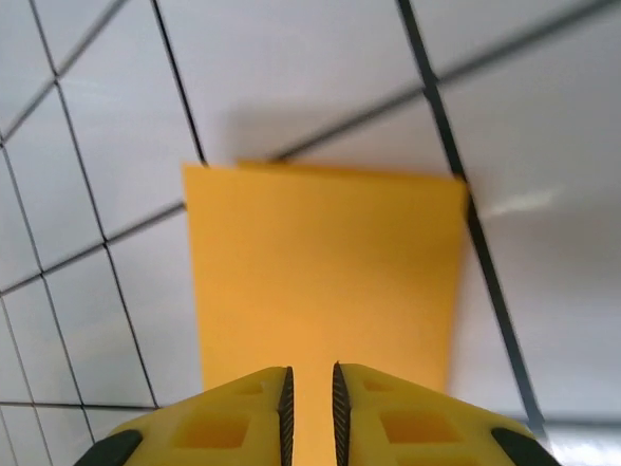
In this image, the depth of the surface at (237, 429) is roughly 7.2 cm.
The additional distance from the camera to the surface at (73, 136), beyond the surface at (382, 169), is 10.6 cm.
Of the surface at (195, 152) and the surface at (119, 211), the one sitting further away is the surface at (119, 211).
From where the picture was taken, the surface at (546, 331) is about 11.2 cm away.
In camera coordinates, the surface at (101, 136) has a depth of 22.0 cm.
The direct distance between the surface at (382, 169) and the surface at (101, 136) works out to 16.4 cm.
